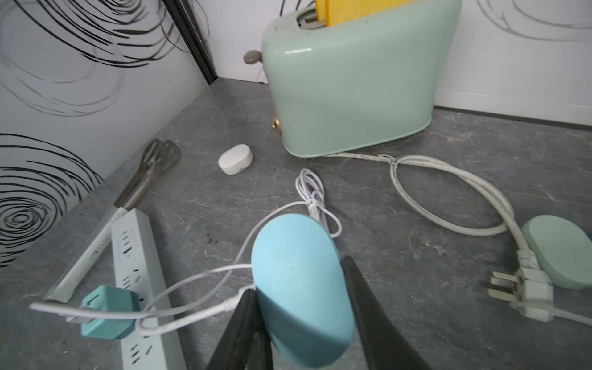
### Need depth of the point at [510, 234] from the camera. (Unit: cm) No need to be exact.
About 22 cm.

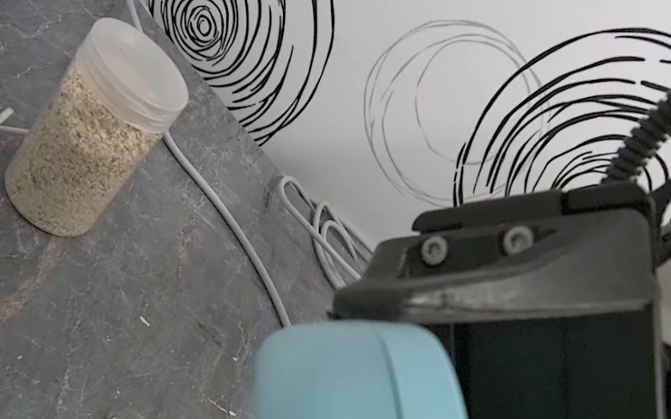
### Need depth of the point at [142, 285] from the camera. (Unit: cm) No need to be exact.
About 42 cm.

